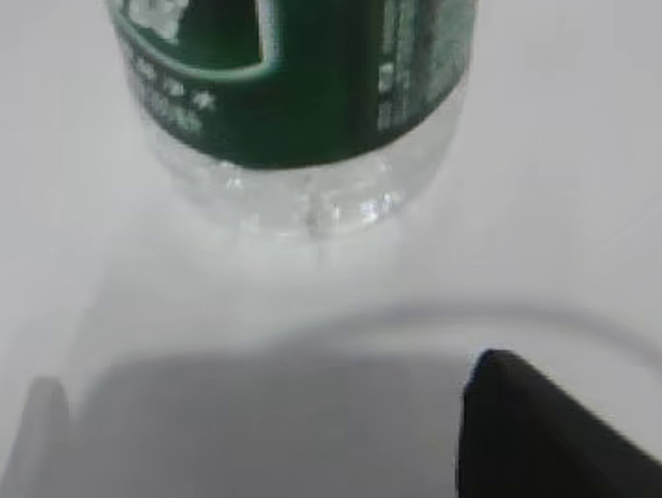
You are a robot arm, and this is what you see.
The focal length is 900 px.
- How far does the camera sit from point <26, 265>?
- 16.8 cm
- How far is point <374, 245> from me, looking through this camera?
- 16.7 cm
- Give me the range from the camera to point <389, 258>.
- 16.5 cm
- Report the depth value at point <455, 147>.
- 17.8 cm
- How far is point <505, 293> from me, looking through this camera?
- 16.0 cm
